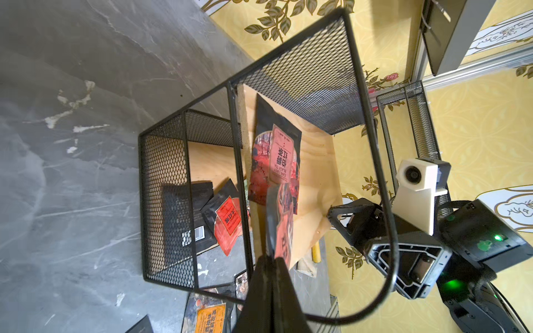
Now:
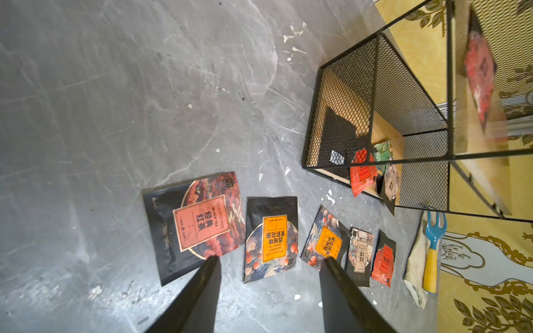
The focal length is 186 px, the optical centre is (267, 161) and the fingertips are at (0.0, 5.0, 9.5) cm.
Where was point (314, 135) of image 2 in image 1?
[150, 231]
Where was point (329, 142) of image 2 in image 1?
[175, 228]
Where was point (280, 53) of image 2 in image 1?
[47, 150]
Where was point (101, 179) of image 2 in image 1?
out of view
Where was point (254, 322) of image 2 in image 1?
out of view
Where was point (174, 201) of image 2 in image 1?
out of view
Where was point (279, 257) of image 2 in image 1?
out of view
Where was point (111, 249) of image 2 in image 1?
out of view
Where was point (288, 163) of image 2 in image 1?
[117, 289]
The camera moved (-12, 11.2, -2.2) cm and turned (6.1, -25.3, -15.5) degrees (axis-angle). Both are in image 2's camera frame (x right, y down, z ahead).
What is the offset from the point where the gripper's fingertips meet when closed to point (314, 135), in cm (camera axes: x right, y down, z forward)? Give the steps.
Same point in image 1: (150, 231)
Lens distortion: small
Without the rotation = (150, 231) rotated by (-6.1, 25.3, 15.5) degrees = (228, 221)
Disparity in x = 228 − 314 = -86 px
Pixels from centre = 228 − 267 = -39 px
Depth = (focal length × move right − pixels from centre × move ahead) / disparity = (186 × (-12) − (-39) × (-2.2)) / (-86) = (-2232 − 85.8) / (-86) = -2317.8 / (-86) = 27.0 cm
Right of the camera ≈ 6.7 cm
Down from the camera ≈ -3.5 cm
From the fingertips = (right, down, depth) − fingertips = (6.7, -3.5, 27.0) − (0.0, 5.0, 9.5) = (6.7, -8.5, 17.5) cm
Is that point where the fingertips would close? no
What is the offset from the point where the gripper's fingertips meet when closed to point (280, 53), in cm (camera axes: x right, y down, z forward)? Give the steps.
Same point in image 1: (47, 150)
Lens distortion: small
Without the rotation = (47, 150) rotated by (-6.1, 25.3, 15.5) degrees = (188, 138)
Disparity in x = 188 − 280 = -92 px
Pixels from centre = 188 − 267 = -79 px
Depth = (focal length × move right − pixels from centre × move ahead) / disparity = (186 × (-12) − (-79) × (-2.2)) / (-92) = (-2232 − 173.8) / (-92) = -2405.8 / (-92) = 26.2 cm
Right of the camera ≈ 1.8 cm
Down from the camera ≈ -14.3 cm
From the fingertips = (right, down, depth) − fingertips = (1.8, -14.3, 26.2) − (0.0, 5.0, 9.5) = (1.8, -19.3, 16.7) cm
Is that point where the fingertips would close? no
